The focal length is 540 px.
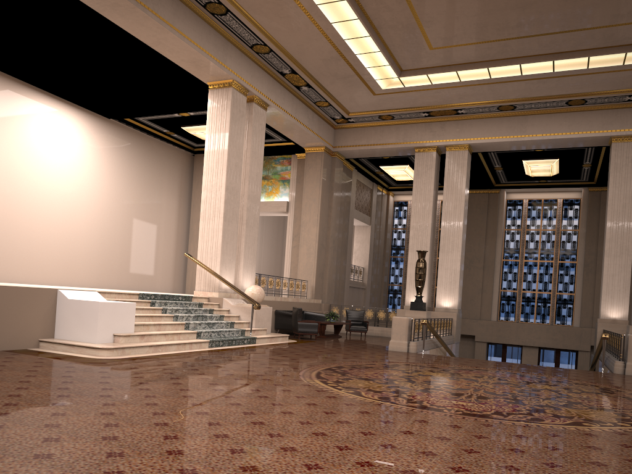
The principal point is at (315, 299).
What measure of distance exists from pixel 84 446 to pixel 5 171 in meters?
13.2

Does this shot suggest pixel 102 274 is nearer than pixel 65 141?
No

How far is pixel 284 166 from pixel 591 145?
33.5ft

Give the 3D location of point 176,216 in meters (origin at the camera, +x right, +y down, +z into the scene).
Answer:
(-5.25, -3.13, 20.50)

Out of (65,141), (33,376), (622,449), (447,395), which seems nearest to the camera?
(622,449)

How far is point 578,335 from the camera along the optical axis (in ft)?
71.1

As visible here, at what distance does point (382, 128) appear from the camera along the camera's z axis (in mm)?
18406

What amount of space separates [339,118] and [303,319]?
272 inches

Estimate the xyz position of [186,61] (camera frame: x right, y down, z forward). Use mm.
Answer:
(-2976, -5479, 12517)

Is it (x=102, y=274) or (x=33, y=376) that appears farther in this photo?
(x=102, y=274)

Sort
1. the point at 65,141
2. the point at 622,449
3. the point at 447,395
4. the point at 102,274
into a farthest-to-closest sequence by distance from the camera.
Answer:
the point at 102,274
the point at 65,141
the point at 447,395
the point at 622,449

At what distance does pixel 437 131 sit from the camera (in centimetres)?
1764

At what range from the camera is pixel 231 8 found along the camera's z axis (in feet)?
38.5

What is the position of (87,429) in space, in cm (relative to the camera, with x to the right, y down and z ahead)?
(-168, 96, 400)

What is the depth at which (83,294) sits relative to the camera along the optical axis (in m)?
9.26

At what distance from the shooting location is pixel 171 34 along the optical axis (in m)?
11.3

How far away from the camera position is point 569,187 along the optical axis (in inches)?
876

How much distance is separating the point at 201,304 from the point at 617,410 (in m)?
8.92

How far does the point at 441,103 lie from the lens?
16.6m

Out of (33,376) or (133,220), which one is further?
(133,220)

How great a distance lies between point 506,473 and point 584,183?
21.4m

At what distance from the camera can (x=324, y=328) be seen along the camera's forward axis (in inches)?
609

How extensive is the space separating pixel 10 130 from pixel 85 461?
45.5ft
